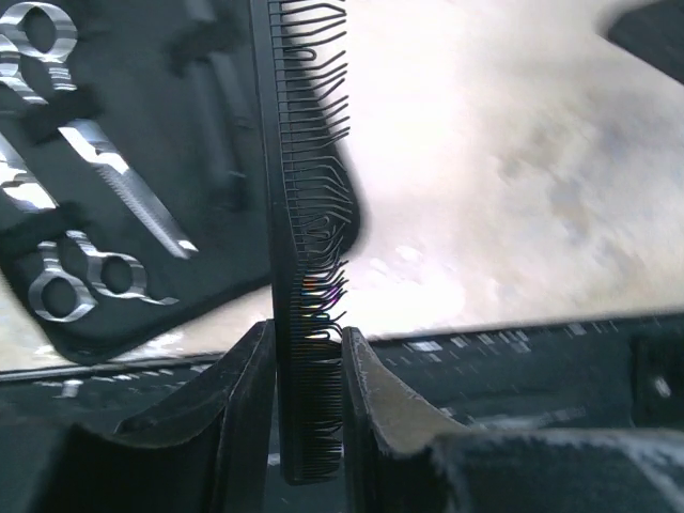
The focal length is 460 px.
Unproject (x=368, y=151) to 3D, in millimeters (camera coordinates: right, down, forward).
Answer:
(16, -64, 279)

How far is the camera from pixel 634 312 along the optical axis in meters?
0.338

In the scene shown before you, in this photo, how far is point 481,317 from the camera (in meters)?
0.311

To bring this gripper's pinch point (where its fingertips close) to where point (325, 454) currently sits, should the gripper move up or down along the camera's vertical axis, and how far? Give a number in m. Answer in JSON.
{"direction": "down", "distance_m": 0.037}

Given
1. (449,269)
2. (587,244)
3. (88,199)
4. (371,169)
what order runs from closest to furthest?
(88,199)
(371,169)
(449,269)
(587,244)

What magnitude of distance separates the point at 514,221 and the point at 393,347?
116 mm

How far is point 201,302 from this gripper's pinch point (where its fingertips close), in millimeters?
135

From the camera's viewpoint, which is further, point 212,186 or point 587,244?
point 587,244

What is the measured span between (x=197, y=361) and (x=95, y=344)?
5.7cm

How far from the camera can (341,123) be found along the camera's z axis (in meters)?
0.273

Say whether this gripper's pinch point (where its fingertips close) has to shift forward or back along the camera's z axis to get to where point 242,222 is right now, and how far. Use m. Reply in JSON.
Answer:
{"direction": "forward", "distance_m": 0.111}

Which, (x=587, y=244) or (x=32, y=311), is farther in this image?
(x=587, y=244)

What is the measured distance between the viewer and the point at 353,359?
109mm

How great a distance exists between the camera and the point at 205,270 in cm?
26.0

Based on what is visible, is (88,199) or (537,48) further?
(537,48)

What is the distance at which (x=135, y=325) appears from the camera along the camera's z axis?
257mm

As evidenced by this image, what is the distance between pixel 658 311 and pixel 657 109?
0.145 meters

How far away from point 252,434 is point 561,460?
79mm

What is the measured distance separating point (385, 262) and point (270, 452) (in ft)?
0.451

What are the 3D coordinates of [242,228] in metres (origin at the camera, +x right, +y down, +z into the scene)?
(-0.057, -0.016, 0.260)

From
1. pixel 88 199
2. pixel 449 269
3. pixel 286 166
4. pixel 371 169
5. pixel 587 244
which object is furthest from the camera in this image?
pixel 587 244

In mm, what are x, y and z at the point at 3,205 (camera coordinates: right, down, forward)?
(-177, -27, 235)

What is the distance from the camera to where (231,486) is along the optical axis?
7.8 cm

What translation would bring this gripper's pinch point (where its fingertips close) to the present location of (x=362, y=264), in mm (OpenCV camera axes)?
(24, -21, 140)

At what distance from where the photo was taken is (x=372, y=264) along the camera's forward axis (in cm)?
28.9

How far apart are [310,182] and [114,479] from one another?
0.332 ft

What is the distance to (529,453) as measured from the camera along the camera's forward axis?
0.106 ft
